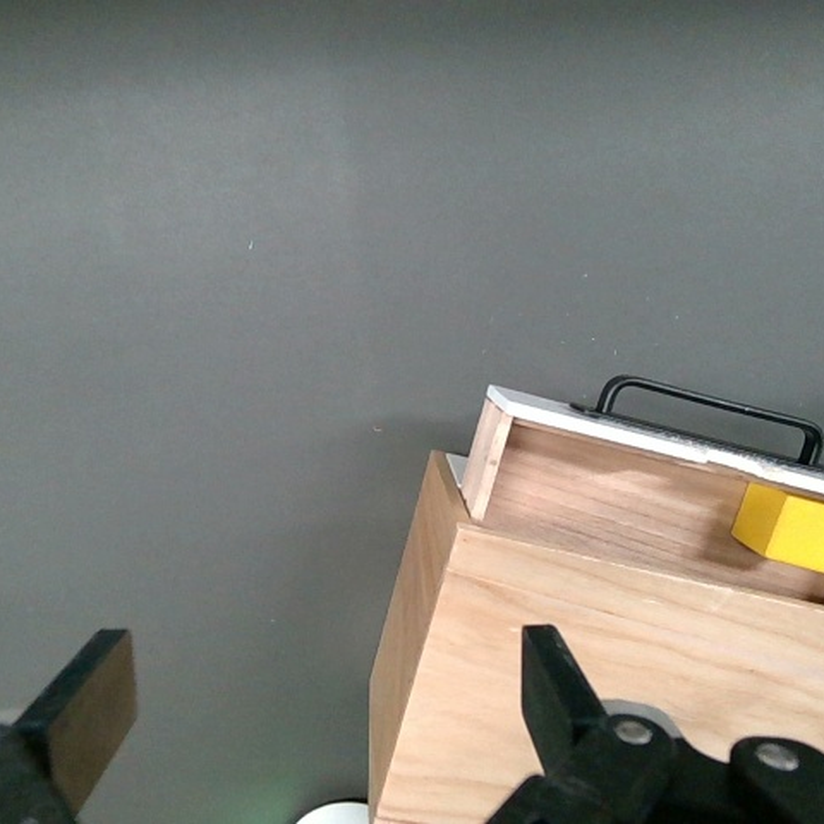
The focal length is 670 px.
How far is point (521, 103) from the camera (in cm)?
57.8
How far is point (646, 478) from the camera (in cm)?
50.6
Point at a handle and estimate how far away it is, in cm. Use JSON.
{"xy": [811, 433], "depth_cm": 47.3}
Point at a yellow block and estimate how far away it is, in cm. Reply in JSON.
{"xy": [797, 531], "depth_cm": 46.4}
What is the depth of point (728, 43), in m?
0.566
